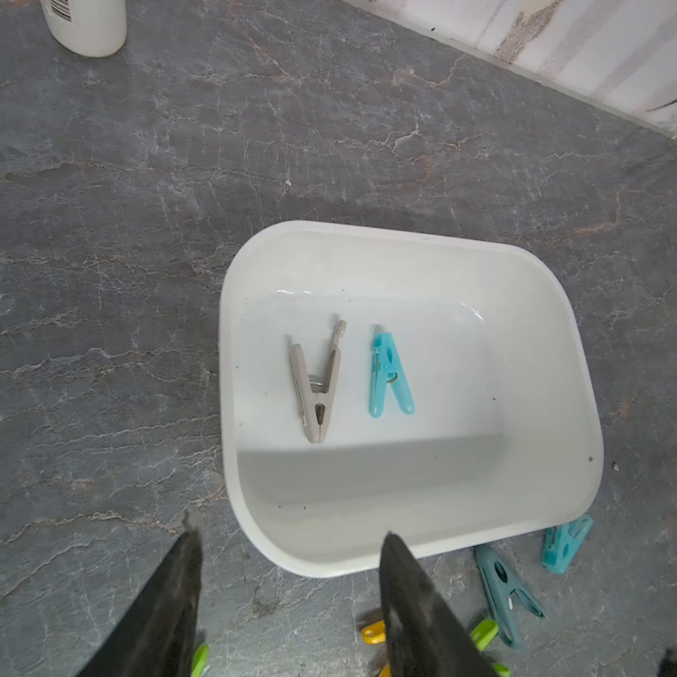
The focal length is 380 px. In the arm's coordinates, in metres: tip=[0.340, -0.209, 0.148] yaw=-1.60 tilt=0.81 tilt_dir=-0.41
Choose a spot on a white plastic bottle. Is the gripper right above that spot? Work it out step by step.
White plastic bottle: at (93, 26)
Spot straight below the gripper: (201, 492)
Gap right in the image ≈ -0.086 m
Gap up in the image ≈ 0.261 m
Image right, in the arm's axes = (cos(yaw), sin(yaw)) = (cos(-1.60), sin(-1.60)) = (-0.029, -1.000)
Image up, in the arm's axes = (-sin(yaw), cos(yaw)) = (1.000, -0.029)
Move = gap right × image right + gap up × image up = -0.086 × (-0.029, -1.000) + 0.261 × (1.000, -0.029) = (0.263, 0.078) m
Target = tip + move = (0.340, -0.209) + (0.263, 0.078) = (0.603, -0.131) m
Distance to move = √(0.263² + 0.078²) = 0.274 m
Lined up (within 0.02 m)? 0.274 ≥ 0.02, so no
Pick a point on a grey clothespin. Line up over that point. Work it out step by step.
Grey clothespin: at (314, 387)
Spot straight below the gripper: (201, 492)
Gap right in the image ≈ 0.067 m
Gap up in the image ≈ 0.058 m
Image right, in the arm's axes = (cos(yaw), sin(yaw)) = (cos(-1.60), sin(-1.60)) = (-0.029, -1.000)
Image up, in the arm's axes = (-sin(yaw), cos(yaw)) = (1.000, -0.029)
Move = gap right × image right + gap up × image up = 0.067 × (-0.029, -1.000) + 0.058 × (1.000, -0.029) = (0.056, -0.069) m
Target = tip + move = (0.340, -0.209) + (0.056, -0.069) = (0.396, -0.278) m
Distance to move = √(0.056² + (-0.069)²) = 0.089 m
Lined up already (within 0.02 m)? 0.089 ≥ 0.02, so no
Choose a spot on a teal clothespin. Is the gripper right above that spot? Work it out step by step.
Teal clothespin: at (388, 375)
Spot straight below the gripper: (201, 492)
Gap right in the image ≈ 0.124 m
Gap up in the image ≈ 0.069 m
Image right, in the arm's axes = (cos(yaw), sin(yaw)) = (cos(-1.60), sin(-1.60)) = (-0.029, -1.000)
Image up, in the arm's axes = (-sin(yaw), cos(yaw)) = (1.000, -0.029)
Move = gap right × image right + gap up × image up = 0.124 × (-0.029, -1.000) + 0.069 × (1.000, -0.029) = (0.065, -0.126) m
Target = tip + move = (0.340, -0.209) + (0.065, -0.126) = (0.405, -0.335) m
Distance to move = √(0.065² + (-0.126)²) = 0.142 m
Lined up (within 0.02 m)? 0.142 ≥ 0.02, so no
